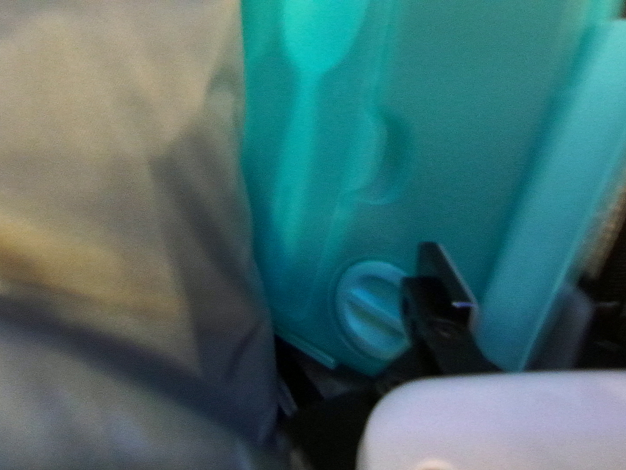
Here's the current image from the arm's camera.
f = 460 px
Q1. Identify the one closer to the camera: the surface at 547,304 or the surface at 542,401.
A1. The surface at 542,401

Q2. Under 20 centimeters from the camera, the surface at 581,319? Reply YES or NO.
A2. YES

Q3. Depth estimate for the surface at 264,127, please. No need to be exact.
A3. 19 centimeters

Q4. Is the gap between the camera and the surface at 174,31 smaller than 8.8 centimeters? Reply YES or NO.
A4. NO

